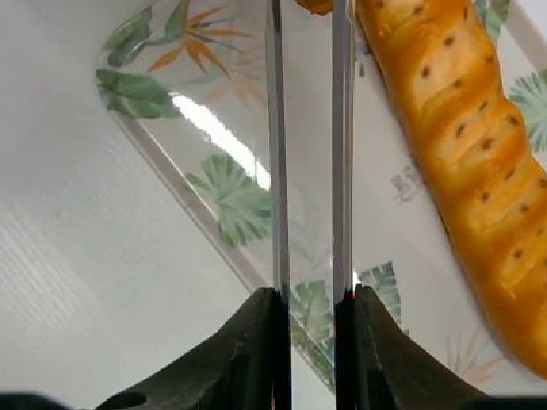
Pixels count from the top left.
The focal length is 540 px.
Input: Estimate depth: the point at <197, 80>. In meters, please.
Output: It's about 0.405 metres away.
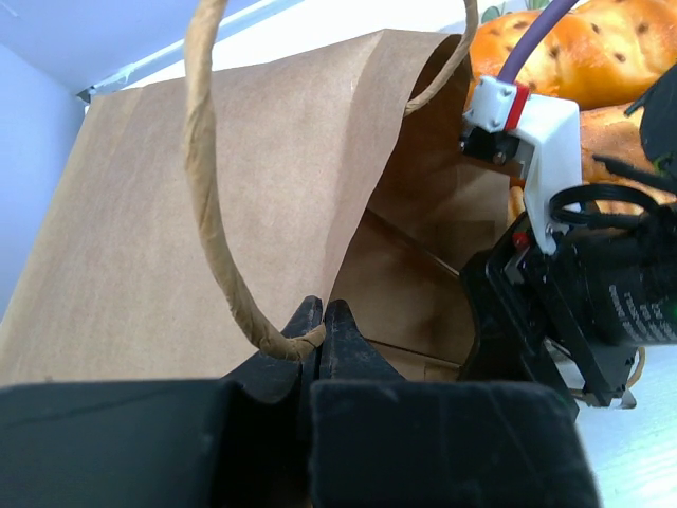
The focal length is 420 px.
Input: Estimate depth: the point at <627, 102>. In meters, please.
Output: It's about 0.290 metres away.
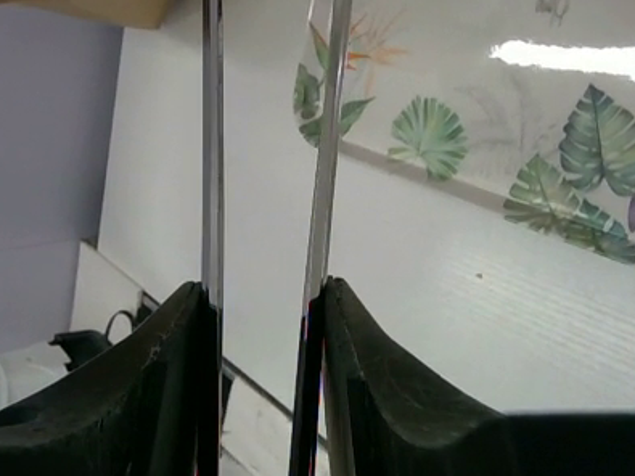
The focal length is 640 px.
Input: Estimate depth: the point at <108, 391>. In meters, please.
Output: It's about 0.081 metres away.
